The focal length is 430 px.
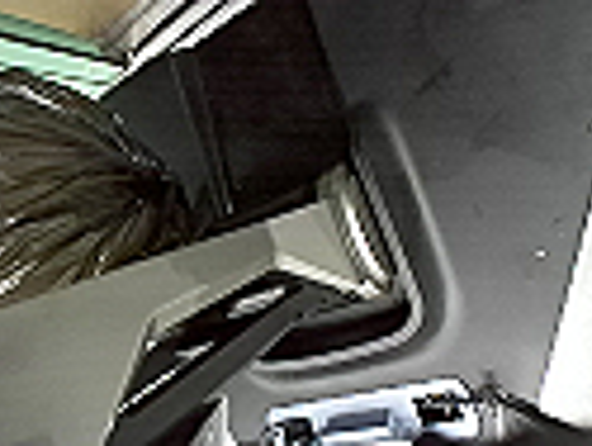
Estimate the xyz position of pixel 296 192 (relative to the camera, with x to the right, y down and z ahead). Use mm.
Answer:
(0, -27, 377)

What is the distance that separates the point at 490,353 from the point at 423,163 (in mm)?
179

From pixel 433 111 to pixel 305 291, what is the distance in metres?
0.210

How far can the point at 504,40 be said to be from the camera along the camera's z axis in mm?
359

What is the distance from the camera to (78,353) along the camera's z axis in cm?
14.7

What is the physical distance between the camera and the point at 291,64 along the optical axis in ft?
1.492

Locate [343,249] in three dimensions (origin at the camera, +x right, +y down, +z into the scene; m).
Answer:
(0.037, 0.020, 0.334)

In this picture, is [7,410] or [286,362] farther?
[286,362]

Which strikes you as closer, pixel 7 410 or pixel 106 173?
pixel 7 410

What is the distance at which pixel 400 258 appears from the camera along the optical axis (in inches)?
14.77

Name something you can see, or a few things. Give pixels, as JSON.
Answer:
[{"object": "green strip", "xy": [7, 40]}]

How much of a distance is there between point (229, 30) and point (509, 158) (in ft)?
1.110

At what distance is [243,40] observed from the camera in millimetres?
489

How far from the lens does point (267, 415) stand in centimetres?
50.1

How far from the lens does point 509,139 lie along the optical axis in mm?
362

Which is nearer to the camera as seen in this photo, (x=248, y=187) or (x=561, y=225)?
(x=561, y=225)

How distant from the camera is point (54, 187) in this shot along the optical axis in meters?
0.296

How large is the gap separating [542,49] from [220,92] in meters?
0.334
